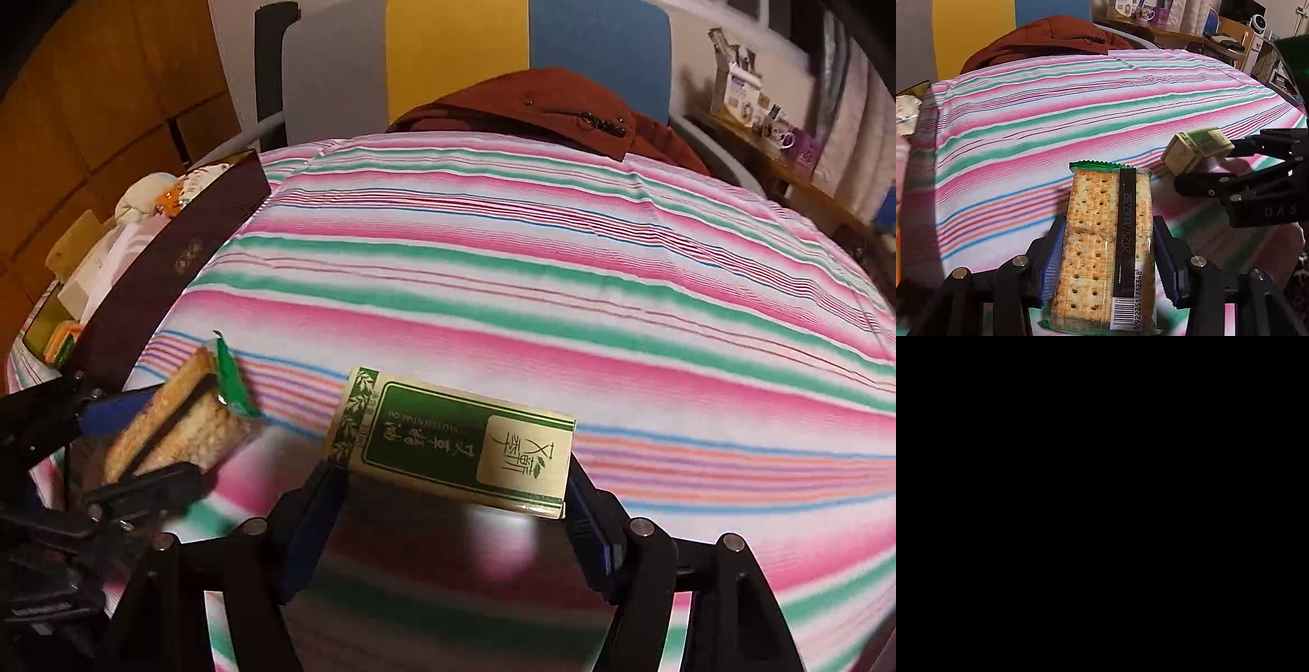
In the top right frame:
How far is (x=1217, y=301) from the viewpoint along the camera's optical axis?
0.170 ft

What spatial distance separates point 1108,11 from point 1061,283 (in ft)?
4.556

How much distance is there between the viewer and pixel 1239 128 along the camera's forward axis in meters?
0.266

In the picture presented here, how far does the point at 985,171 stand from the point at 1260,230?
9.86 inches

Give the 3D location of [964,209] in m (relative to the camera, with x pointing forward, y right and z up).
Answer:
(0.137, -0.108, -0.033)

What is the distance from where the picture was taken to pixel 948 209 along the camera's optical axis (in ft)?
0.445

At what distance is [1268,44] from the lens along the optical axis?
1669 mm

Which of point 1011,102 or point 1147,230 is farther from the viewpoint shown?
point 1011,102

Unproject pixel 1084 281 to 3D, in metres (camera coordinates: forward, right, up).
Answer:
(0.090, -0.009, -0.054)

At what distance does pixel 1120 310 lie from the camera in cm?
8.0

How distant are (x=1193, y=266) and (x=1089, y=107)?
8.87 inches

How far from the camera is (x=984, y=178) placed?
0.159 meters

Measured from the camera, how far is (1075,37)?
419 millimetres

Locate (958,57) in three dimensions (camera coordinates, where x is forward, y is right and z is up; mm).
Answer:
(642, -607, 453)

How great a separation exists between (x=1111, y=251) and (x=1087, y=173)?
0.053 meters

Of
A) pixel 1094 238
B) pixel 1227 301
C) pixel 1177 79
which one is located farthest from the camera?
pixel 1177 79

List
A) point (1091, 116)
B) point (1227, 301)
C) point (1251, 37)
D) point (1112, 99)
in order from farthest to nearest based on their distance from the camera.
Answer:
point (1251, 37)
point (1112, 99)
point (1091, 116)
point (1227, 301)

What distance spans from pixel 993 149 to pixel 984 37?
81.0 centimetres

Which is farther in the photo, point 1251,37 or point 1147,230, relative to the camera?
point 1251,37

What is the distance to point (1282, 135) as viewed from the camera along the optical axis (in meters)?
0.142

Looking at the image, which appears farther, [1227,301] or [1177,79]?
[1177,79]

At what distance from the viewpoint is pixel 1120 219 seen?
0.110 meters

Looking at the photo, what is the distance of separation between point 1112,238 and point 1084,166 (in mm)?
53
